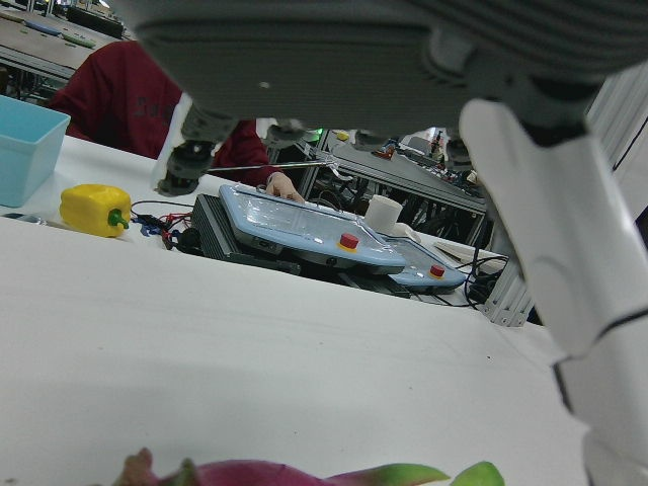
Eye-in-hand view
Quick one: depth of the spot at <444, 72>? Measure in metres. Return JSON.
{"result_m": 0.082}
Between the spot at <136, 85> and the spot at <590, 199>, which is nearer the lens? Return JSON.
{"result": "spot at <590, 199>"}
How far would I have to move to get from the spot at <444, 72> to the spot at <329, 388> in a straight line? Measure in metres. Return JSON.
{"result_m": 0.364}
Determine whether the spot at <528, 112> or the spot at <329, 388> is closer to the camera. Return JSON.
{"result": "spot at <528, 112>"}
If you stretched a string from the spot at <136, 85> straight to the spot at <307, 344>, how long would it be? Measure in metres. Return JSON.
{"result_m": 1.067}
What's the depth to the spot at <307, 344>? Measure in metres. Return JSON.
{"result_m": 0.461}
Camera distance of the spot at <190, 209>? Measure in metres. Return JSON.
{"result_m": 0.931}
